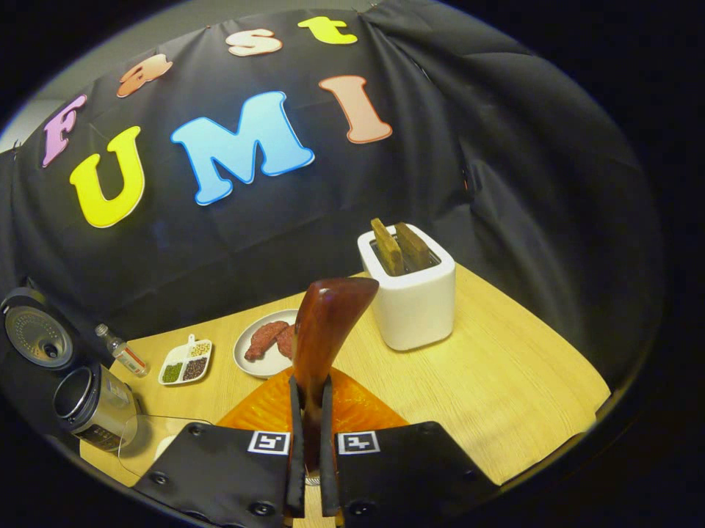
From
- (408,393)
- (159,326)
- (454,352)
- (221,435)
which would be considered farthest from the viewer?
(159,326)

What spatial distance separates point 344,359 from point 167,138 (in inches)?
31.61

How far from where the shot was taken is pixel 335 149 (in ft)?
2.010

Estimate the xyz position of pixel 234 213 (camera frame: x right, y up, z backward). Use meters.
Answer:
(-0.324, 0.166, -0.587)

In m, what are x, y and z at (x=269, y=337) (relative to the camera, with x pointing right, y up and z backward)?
(-0.179, -0.187, -0.474)

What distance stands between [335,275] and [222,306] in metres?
0.393

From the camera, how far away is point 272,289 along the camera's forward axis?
27.84 inches

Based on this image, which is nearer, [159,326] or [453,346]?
[453,346]

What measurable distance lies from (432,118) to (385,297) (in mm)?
740

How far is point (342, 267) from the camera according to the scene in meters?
0.754

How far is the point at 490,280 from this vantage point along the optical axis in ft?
2.542

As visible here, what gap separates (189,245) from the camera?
569 mm

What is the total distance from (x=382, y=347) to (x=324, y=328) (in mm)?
352

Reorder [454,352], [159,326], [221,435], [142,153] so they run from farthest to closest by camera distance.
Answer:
[159,326]
[142,153]
[454,352]
[221,435]

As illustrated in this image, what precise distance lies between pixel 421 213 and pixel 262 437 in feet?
2.649

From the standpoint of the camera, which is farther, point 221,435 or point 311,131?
point 311,131

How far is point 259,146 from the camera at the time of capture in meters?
0.542

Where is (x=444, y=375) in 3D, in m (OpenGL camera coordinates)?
(0.152, -0.191, -0.308)

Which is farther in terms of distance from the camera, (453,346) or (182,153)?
(182,153)

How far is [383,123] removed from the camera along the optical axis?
62.0 cm

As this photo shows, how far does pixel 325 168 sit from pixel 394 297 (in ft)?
1.631

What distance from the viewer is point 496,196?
0.668 metres

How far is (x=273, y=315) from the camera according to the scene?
53.4cm
